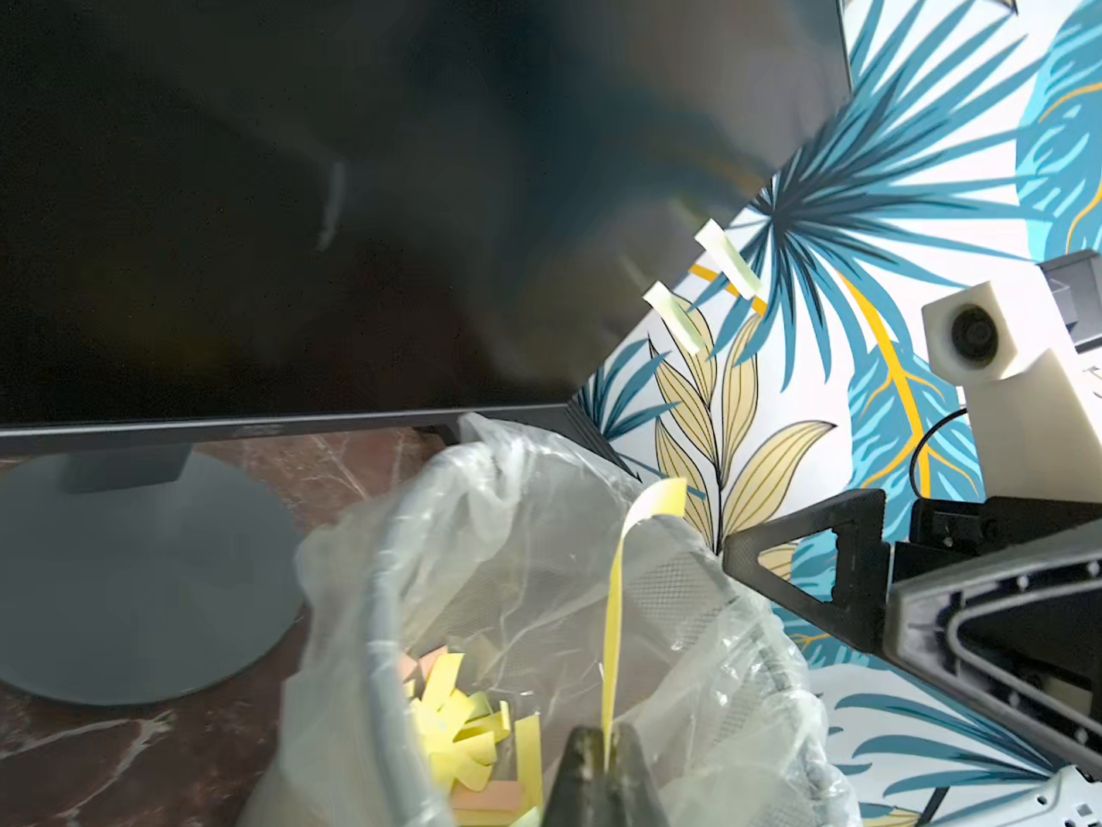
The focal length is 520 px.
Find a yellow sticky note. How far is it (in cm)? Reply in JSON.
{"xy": [448, 664], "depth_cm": 37.2}
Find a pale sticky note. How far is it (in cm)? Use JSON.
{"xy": [711, 235], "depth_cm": 43.4}
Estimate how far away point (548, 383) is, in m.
0.48
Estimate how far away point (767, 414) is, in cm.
71.2
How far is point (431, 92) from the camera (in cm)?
20.1
